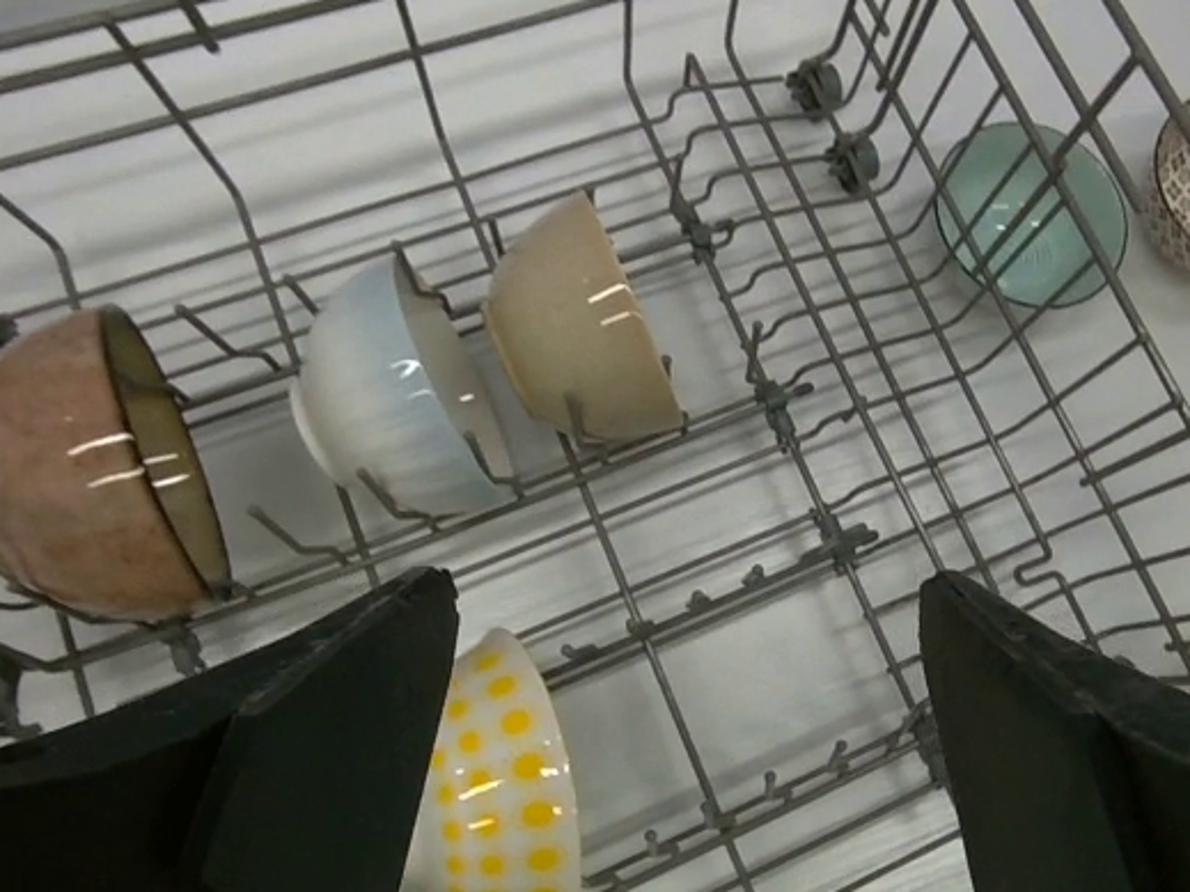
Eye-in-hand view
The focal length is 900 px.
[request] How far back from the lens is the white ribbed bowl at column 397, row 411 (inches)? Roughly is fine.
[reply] ~14 inches
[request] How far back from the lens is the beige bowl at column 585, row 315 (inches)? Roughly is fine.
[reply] ~15 inches
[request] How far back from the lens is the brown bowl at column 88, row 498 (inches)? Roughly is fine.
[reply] ~12 inches
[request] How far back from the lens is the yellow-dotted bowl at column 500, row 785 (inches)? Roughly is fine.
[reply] ~12 inches
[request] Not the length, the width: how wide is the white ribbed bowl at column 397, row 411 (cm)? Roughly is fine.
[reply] ~9 centimeters
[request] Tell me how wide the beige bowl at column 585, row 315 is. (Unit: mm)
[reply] ~64 millimeters
